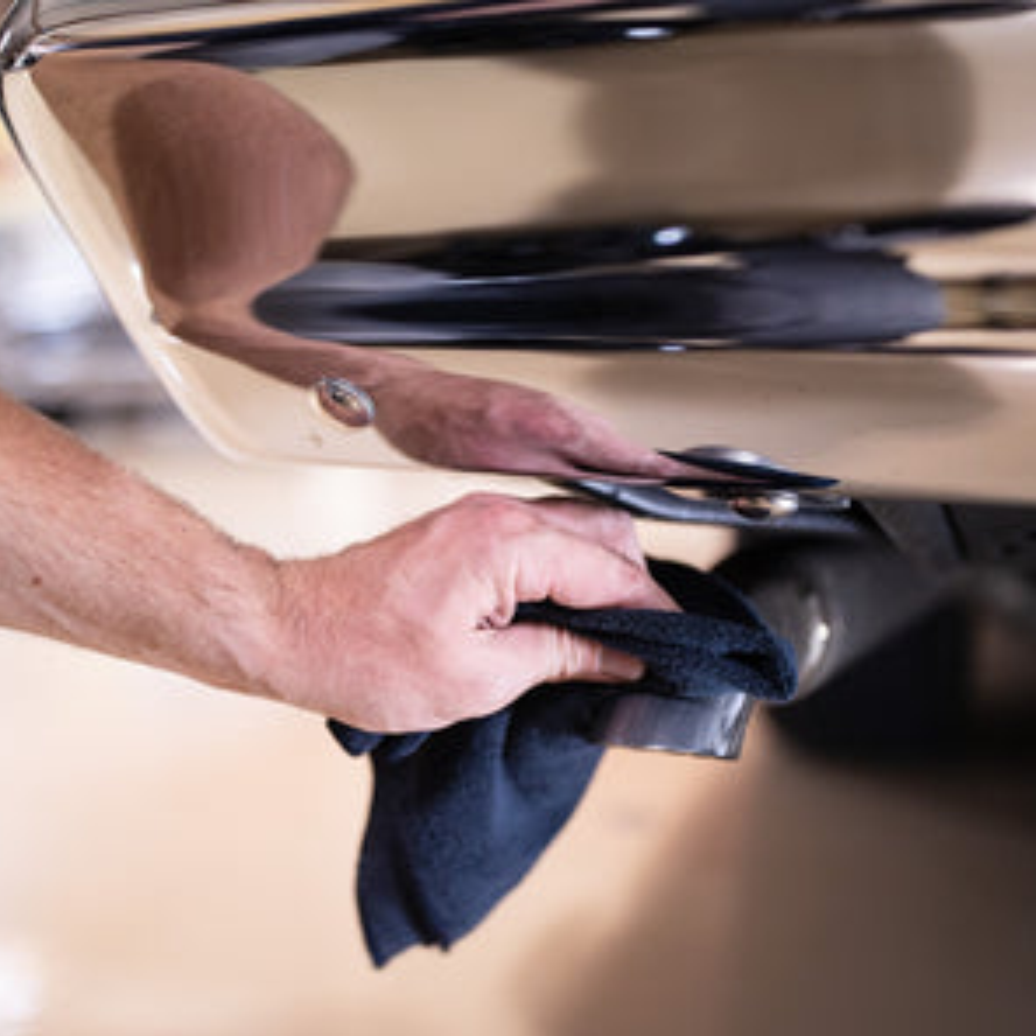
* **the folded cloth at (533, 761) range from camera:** 68.4 cm
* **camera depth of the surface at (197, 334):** 63.9 cm
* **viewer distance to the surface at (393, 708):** 62.8 cm
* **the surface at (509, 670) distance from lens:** 63.3 cm
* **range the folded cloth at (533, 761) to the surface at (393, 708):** 7.2 cm
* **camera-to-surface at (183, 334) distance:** 64.2 cm
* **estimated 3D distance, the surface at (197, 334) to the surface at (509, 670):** 12.6 cm
